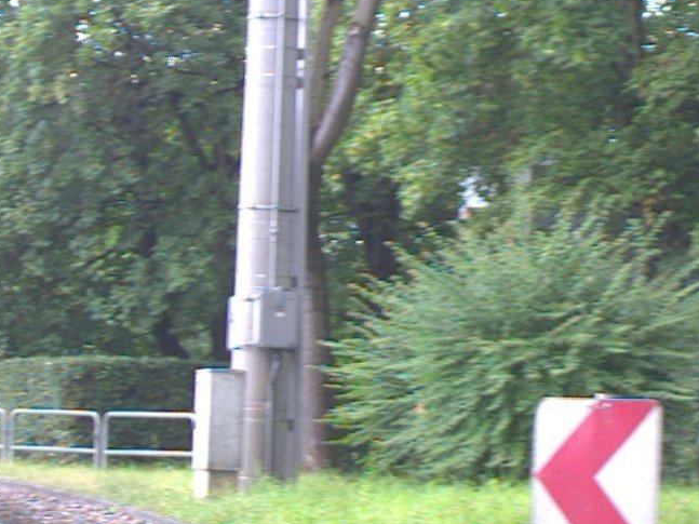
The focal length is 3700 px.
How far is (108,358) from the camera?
5007 centimetres

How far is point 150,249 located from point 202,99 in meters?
4.62

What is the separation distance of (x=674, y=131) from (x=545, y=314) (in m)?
12.8

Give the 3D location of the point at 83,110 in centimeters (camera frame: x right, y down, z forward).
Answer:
(-354, -201, 4930)

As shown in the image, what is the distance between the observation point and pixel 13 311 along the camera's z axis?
51.7 meters

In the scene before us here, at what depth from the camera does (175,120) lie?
5536 cm

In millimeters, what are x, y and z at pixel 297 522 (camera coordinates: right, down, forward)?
(-369, 1844, 26333)

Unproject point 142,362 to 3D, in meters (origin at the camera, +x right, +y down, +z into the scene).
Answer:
(-2.80, 1.35, 50.05)

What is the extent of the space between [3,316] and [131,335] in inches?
71.6

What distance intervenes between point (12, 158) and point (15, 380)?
3116mm

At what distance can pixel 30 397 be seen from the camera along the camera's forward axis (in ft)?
168

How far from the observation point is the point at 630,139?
4066 centimetres

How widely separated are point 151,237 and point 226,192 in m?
10.2

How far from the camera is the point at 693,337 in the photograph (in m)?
31.4

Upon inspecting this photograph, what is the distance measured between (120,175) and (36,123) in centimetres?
295

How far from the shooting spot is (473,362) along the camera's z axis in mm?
30977

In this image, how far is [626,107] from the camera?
42.6 meters

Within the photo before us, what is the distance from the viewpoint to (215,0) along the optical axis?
48.9 meters
